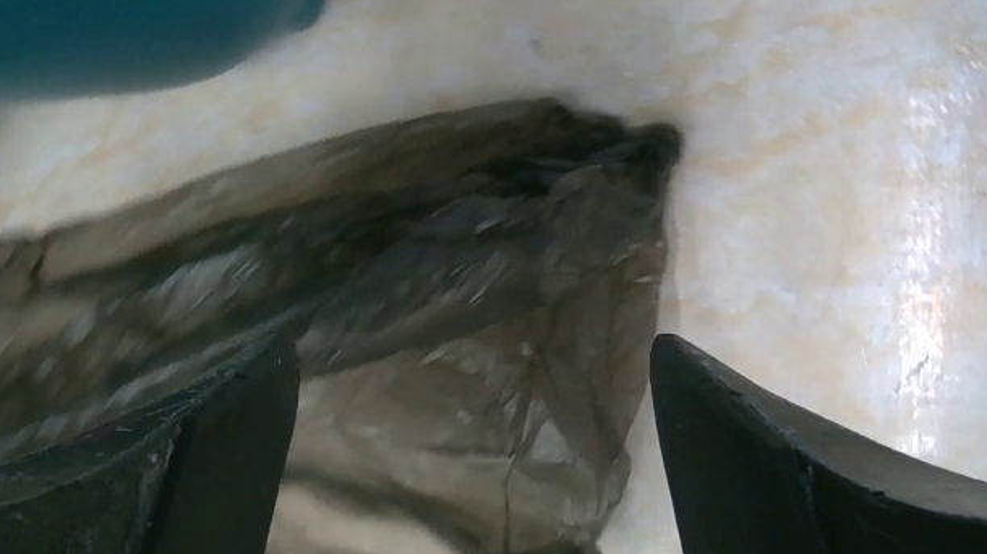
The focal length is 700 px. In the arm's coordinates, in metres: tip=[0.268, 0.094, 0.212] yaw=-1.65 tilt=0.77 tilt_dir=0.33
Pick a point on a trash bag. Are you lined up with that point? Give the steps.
Trash bag: at (436, 243)
Where the gripper would land, going straight down: (609, 241)
Error right in the picture ~ -0.059 m
Error up in the picture ~ 0.001 m
Picture right, in the arm's axes = (cos(yaw), sin(yaw)) = (cos(-1.65), sin(-1.65)) = (-0.079, -0.997)
Picture up, in the arm's axes = (-sin(yaw), cos(yaw)) = (0.997, -0.079)
Move = error right * picture right + error up * picture up = -0.059 * (-0.079, -0.997) + 0.001 * (0.997, -0.079) = (0.006, 0.059) m
Goal = tip + move = (0.268, 0.094) + (0.006, 0.059) = (0.274, 0.153) m
Distance to move = sqrt(0.006**2 + 0.059**2) = 0.059 m
Lined up (within 0.02 m)? 0.059 >= 0.02, so no
